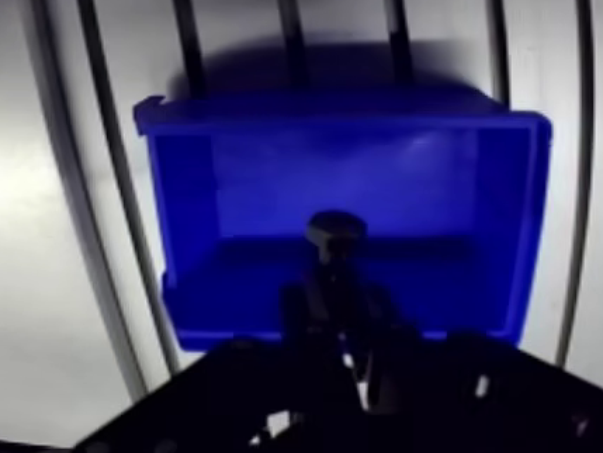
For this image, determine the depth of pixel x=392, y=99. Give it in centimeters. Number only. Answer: 21.9
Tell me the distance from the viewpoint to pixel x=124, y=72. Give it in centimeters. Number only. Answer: 25.5
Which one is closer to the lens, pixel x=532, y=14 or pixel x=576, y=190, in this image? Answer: pixel x=532, y=14
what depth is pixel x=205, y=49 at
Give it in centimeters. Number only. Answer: 24.9
